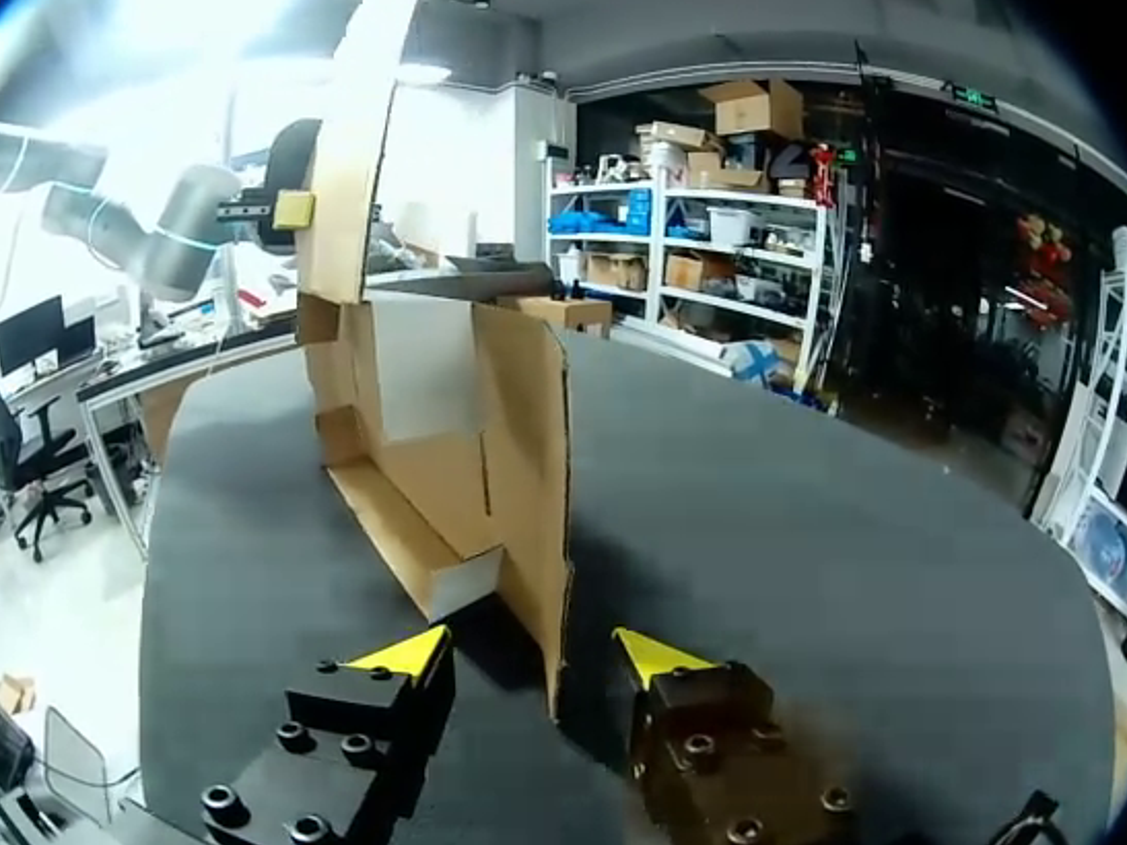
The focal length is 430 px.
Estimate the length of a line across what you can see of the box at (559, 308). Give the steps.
True span ≈ 58.0 cm
Opposite edges: (506, 297), (611, 320)
Span in pixels = √((611 - 506)² + (320 - 297)²) = 107 px
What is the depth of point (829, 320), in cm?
209.7
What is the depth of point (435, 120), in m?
2.729
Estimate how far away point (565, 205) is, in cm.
333.6
